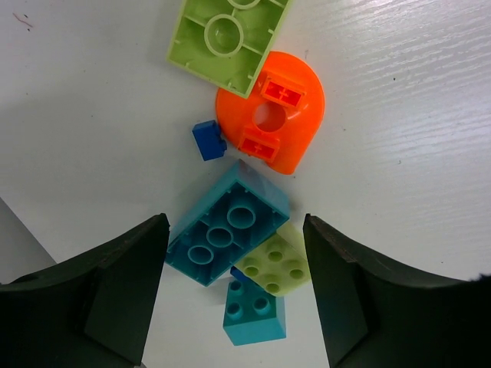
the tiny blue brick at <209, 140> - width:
0.01 meters
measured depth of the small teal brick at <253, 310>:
0.17 meters
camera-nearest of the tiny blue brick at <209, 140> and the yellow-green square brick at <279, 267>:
the tiny blue brick
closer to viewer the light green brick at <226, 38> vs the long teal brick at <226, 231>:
the light green brick
